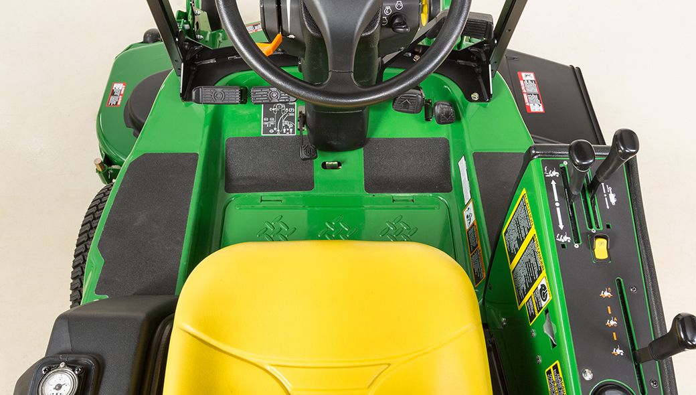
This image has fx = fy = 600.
Can you tell how far the black tire is from the camera? Give it in meters. Reply in plain English. Answer: Maybe 1.84 m.
Report the depth value at the yellow warning decal located at (527, 269). Give it in meters. Reply in plain English. Answer: It's 1.30 m away.
Any idea how wide the black floor mat located at (147, 225) is? Give it in meters. Reply in plain English. Answer: Looks like 0.22 m.
What does the control lever located at (615, 157) measure across? Give it in meters. Reply in plain English. Answer: That'd be about 0.03 m.
The black and white warning label located at (474, 244) vs the control lever located at (615, 157), which is nearer the lens? Reply in plain English. Answer: The control lever is in front.
